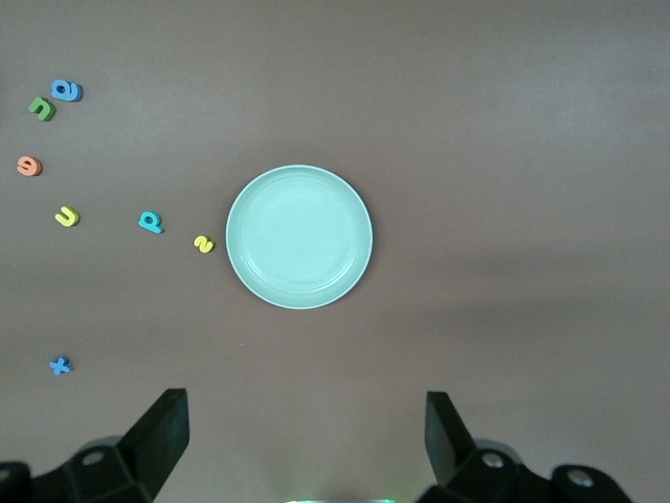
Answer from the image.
Say the depth of the spot at 69,36. Tell me briefly.
Answer:
51.8cm or so.
Say the depth of the spot at 237,242. Tell me briefly.
Answer:
55.8cm or so.
Say the depth of the spot at 562,198. Tell me briefly.
Answer:
56.3cm or so.
Say the depth of the spot at 63,214. Tell me briefly.
Answer:
56.2cm or so.
Say the depth of the spot at 91,437. Tell me briefly.
Answer:
64.3cm or so.
